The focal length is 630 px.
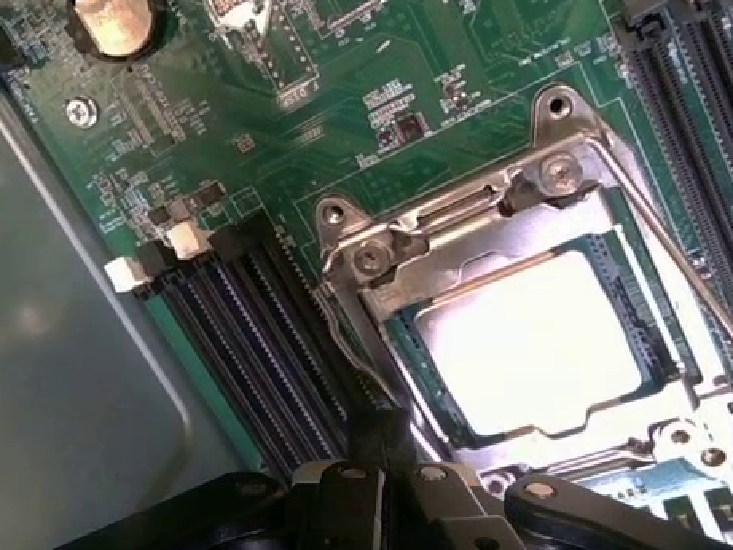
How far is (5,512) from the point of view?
0.118 m

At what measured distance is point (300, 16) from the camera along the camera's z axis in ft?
0.447

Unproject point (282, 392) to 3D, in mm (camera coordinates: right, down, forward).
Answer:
(-23, 32, 171)

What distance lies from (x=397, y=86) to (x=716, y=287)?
82 millimetres

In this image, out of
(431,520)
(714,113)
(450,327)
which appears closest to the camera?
(431,520)

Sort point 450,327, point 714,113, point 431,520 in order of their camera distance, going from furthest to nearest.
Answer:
point 450,327
point 714,113
point 431,520

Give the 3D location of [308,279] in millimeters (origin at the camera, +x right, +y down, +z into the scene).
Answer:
(-15, 1, 160)

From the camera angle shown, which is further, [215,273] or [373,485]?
[215,273]

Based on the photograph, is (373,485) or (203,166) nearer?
(373,485)

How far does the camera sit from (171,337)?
17.2 centimetres

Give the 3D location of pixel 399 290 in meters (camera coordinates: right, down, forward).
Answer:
(0.007, 0.004, 0.149)

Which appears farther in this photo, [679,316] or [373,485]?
[679,316]

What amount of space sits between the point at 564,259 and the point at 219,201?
0.084 m

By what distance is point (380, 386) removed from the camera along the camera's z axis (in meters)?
0.168

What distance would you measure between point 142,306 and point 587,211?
0.116m

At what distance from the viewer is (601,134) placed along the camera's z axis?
0.434 ft

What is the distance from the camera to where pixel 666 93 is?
0.415ft

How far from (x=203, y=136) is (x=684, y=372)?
0.410 feet

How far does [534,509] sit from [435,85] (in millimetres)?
87

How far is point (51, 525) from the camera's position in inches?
4.97

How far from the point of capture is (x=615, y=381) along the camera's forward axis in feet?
0.488

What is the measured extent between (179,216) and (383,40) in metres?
0.067

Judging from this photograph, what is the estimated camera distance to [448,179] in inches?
5.70
